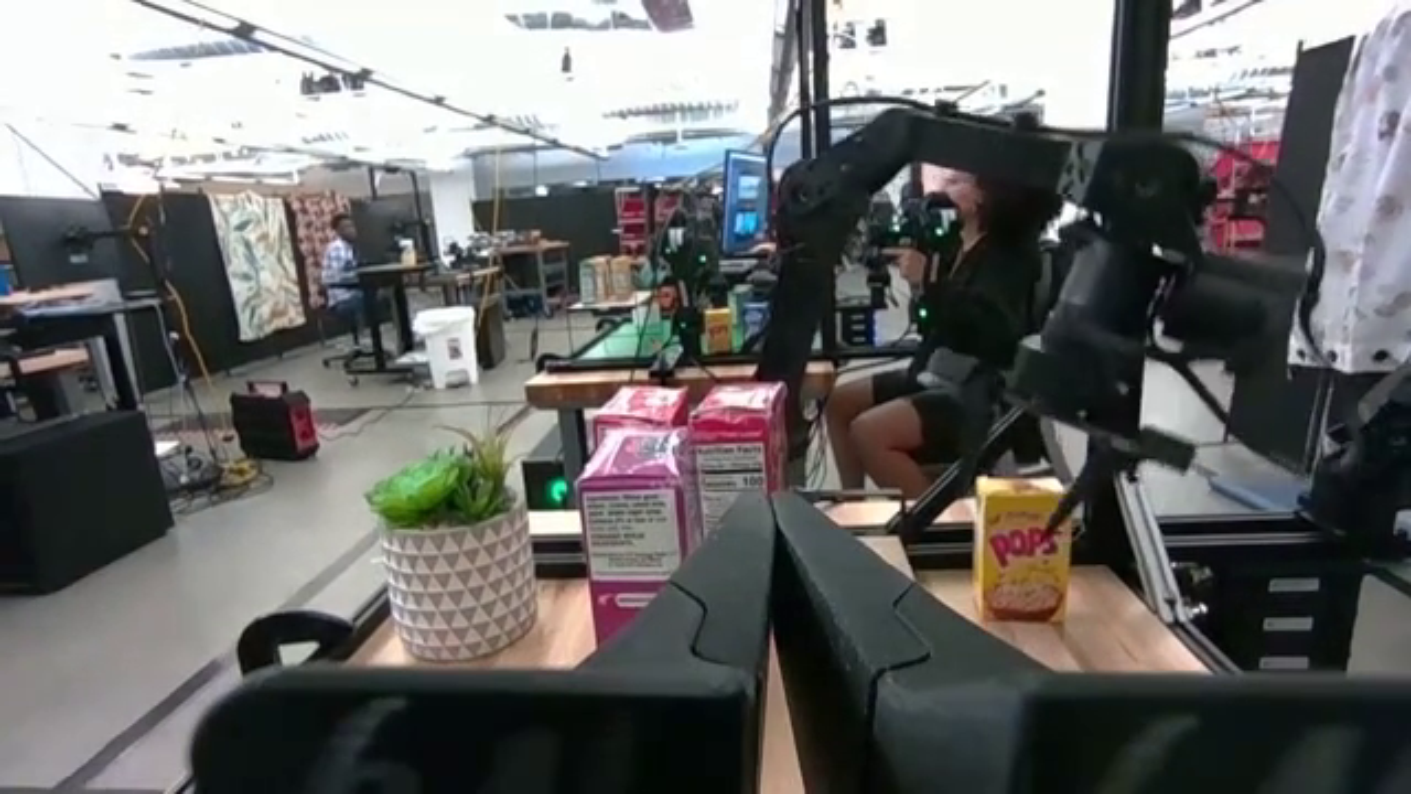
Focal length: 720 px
How wide is the yellow cereal box near (1021, 554), for grasping purposes?
(A) 0.162 m (B) 0.036 m (C) 0.076 m
(C) 0.076 m
Tell me the distance from the viewpoint to the red box near (644, 406).
(A) 0.611 m (B) 0.393 m (C) 0.950 m (D) 1.478 m
(B) 0.393 m
How long does the yellow cereal box near (1021, 554) measure from end to end?
(A) 0.130 m (B) 0.590 m (C) 0.277 m
(A) 0.130 m
In the actual world, the red box near (644, 406) is how far from the magenta-pink raisin bran cereal box near (640, 503)?
(A) 0.115 m (B) 0.064 m
(A) 0.115 m
